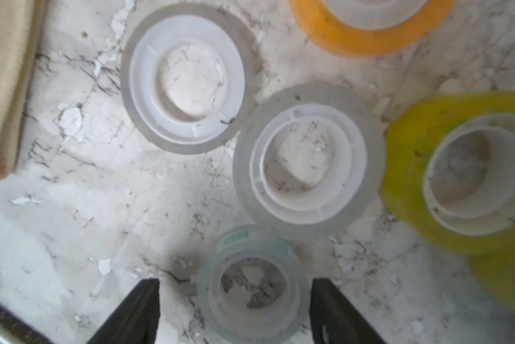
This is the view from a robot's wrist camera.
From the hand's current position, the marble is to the left.
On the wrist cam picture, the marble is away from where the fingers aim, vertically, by 2 centimetres up.
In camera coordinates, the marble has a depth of 10 centimetres.
